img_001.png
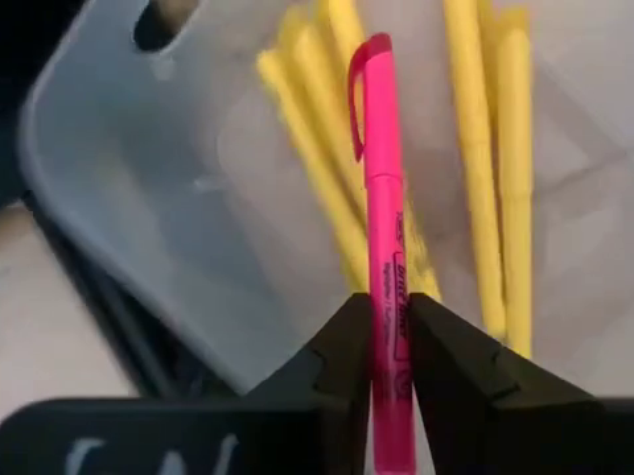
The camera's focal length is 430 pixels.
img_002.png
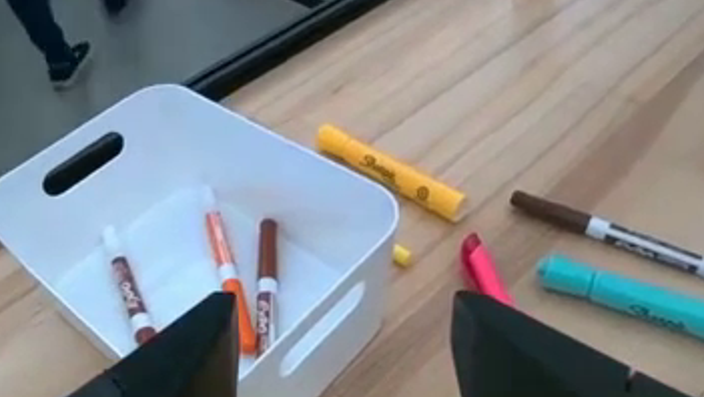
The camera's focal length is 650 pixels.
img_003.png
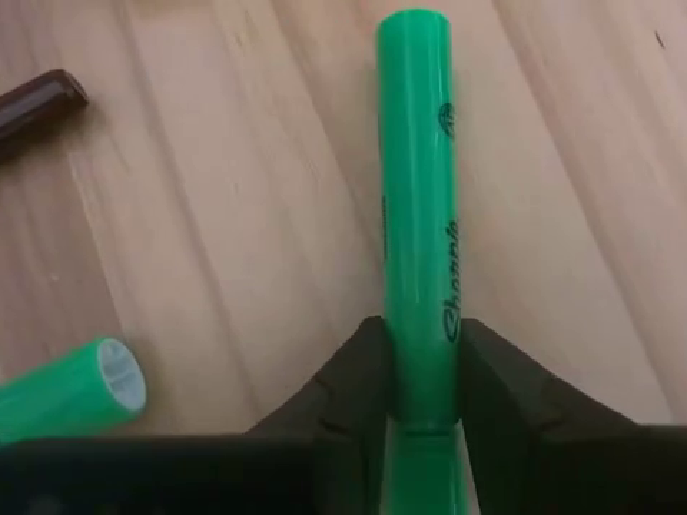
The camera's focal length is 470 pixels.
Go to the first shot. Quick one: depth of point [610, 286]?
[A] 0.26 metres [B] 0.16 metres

B

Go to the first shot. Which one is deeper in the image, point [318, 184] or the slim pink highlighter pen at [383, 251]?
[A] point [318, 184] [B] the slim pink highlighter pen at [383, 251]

A

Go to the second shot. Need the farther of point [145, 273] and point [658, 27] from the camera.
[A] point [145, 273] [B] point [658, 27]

B

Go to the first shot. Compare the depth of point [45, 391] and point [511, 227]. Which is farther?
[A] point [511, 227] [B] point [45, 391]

B

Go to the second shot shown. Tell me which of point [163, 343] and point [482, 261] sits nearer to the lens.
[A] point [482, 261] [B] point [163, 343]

B

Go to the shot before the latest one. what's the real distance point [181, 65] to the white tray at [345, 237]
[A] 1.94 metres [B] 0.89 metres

A

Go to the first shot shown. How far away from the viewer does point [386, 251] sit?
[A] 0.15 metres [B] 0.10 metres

B

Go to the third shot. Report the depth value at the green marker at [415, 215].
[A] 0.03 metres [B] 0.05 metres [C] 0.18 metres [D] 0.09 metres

D

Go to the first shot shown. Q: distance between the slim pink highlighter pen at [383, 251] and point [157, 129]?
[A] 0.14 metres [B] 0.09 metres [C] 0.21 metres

A

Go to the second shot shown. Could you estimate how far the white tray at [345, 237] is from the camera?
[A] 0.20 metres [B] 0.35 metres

B

